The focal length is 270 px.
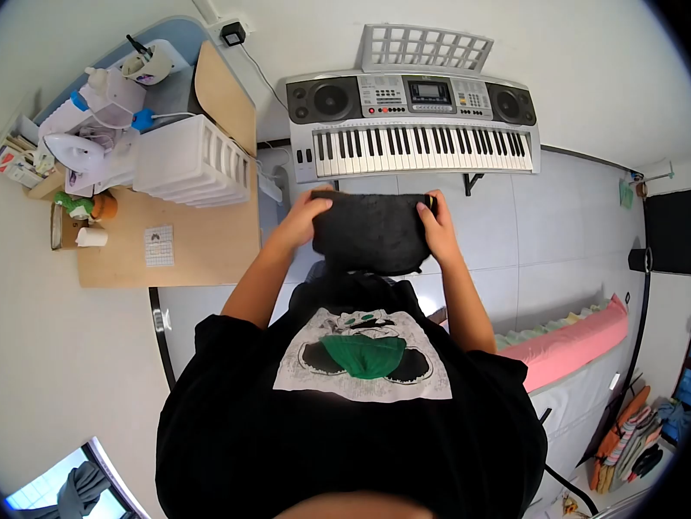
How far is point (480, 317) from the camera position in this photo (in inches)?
15.48

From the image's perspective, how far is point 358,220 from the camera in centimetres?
41.2

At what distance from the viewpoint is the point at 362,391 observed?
220 millimetres

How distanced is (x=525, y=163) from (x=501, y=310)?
104.6cm

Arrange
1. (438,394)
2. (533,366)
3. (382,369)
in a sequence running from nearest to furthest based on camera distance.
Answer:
1. (438,394)
2. (382,369)
3. (533,366)

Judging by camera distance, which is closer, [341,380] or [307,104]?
[341,380]

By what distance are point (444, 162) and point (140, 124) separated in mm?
905

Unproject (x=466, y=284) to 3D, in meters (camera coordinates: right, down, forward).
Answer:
(0.197, 0.042, 0.400)

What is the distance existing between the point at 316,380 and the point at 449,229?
0.303m

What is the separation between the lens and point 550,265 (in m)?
1.429

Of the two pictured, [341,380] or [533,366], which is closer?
[341,380]

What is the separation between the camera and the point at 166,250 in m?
0.755

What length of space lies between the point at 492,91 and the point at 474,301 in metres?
0.850

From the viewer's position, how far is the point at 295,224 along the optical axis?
1.260 ft

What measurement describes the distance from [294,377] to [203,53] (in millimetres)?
638

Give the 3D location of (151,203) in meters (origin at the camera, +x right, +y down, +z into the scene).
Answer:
(-0.700, -0.198, 0.754)

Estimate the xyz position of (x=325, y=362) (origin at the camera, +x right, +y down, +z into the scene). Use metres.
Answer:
(-0.018, 0.099, 0.241)

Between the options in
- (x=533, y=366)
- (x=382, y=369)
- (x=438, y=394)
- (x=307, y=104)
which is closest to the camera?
(x=438, y=394)

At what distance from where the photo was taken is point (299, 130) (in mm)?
760

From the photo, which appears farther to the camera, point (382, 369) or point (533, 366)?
point (533, 366)

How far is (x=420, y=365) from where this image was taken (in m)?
0.244

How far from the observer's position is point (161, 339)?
4.636 ft

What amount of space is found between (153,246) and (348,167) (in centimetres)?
73.0
